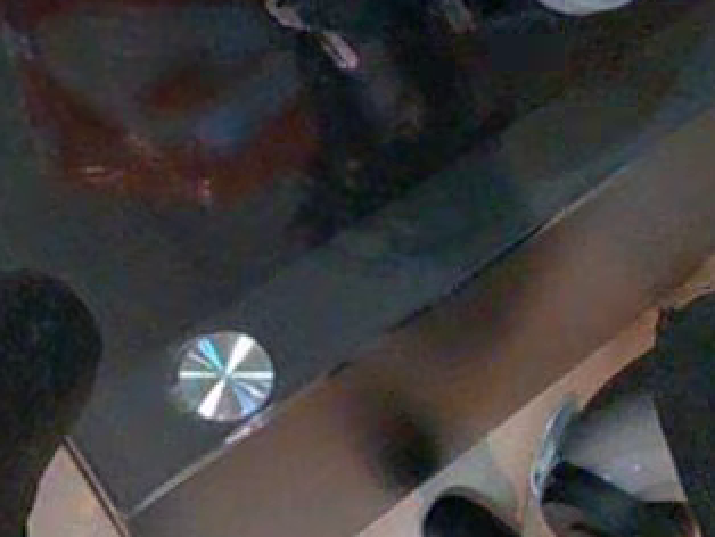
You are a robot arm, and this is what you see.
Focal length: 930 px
**Estimate the camera's range to point (194, 438). [mm]**
306 mm

**I'm trying to figure out how much farther back point (247, 246) is than point (53, 422). Any idea, in mm?**
244 mm

**Estimate the depth separation of point (451, 278) relative to point (142, 494). [mm]**
45 mm

**Can you tell how far point (89, 387) is from the camera, in mm?**
99 mm

